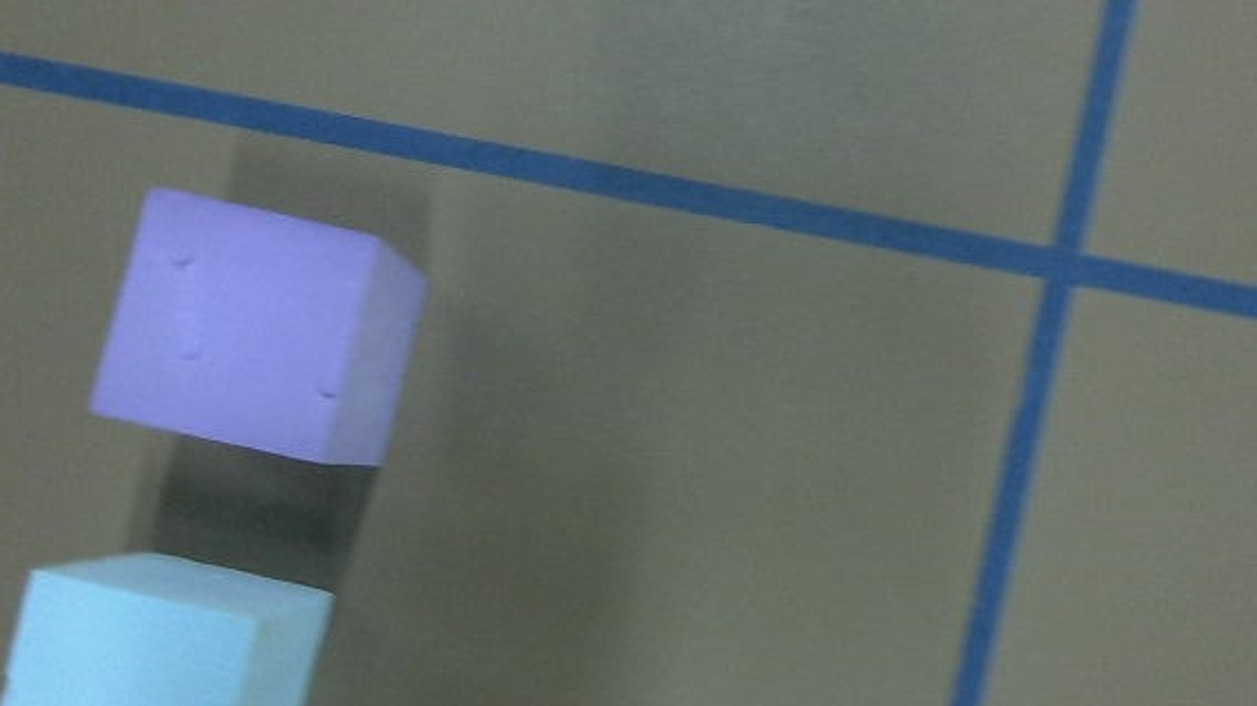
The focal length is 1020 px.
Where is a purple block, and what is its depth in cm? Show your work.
Pixel: (264, 326)
Edge pixels: (121, 298), (406, 363)
Size in the image = sqrt((406 - 121)^2 + (363 - 298)^2) = 292 px
Physical size ≈ 8.0 cm
Depth = focal length * physical size / size in the image = 1020 * 8.0 / 292 = 27.9 cm
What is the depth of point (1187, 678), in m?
0.321
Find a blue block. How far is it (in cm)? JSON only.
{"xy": [160, 669], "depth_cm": 25.3}
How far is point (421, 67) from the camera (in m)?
0.324
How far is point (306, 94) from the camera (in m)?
0.323
